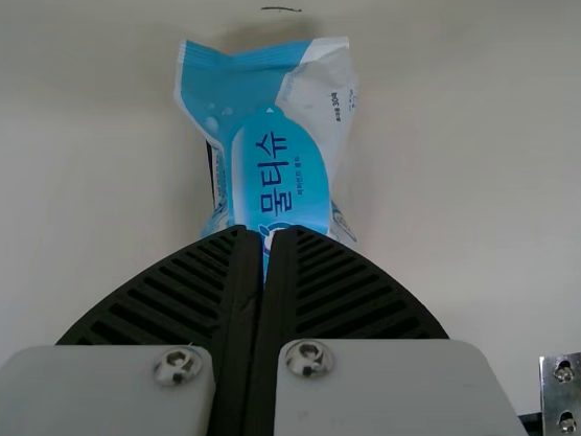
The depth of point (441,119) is 23.6 centimeters.
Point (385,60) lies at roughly 22.8 centimeters from the camera.
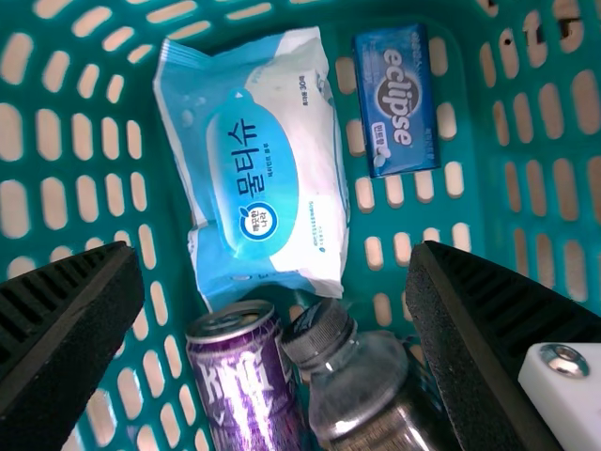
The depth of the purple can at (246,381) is 19.3 centimeters.
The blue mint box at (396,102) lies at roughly 19.5 centimeters from the camera.
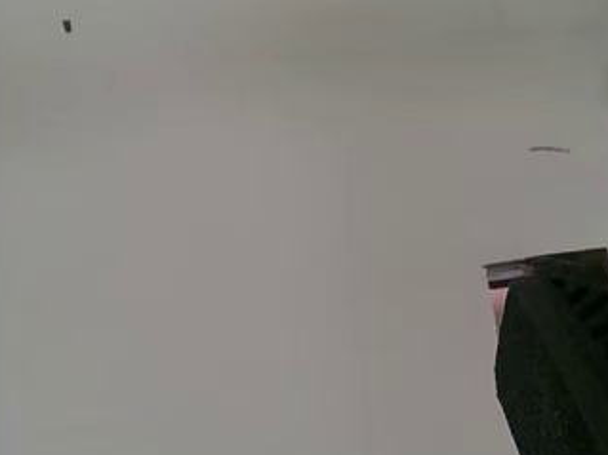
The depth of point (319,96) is 38.1 centimeters.
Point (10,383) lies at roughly 32.5 centimeters from the camera.
